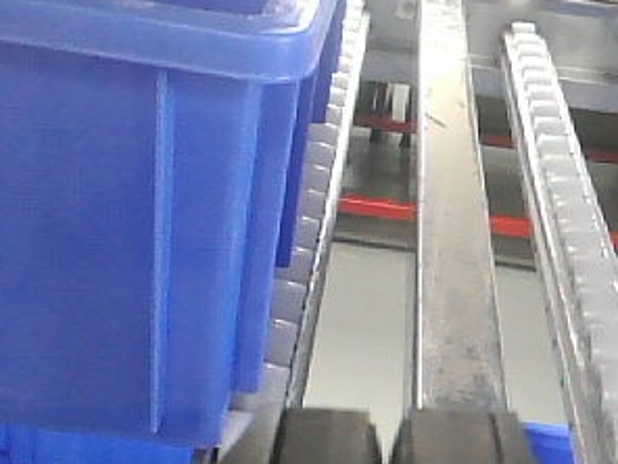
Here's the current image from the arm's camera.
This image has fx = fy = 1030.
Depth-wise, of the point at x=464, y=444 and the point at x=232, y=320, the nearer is the point at x=464, y=444.
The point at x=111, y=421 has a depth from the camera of 38.4 cm.
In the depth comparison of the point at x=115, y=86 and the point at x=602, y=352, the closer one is the point at x=115, y=86.
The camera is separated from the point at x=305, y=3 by 33.7 cm.
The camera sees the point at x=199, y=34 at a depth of 29.2 cm.
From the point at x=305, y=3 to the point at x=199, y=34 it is 5.7 cm.
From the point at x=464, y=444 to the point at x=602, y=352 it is 44.2 cm.
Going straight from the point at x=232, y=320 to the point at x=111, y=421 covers 5.9 cm.
